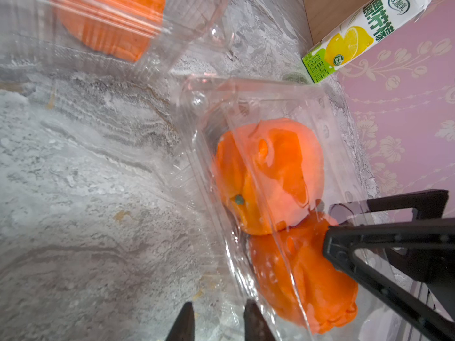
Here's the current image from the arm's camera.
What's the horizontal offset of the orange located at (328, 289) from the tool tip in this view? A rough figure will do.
My estimate is 6 centimeters to the right.

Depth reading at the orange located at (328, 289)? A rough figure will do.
Estimated at 13 centimeters.

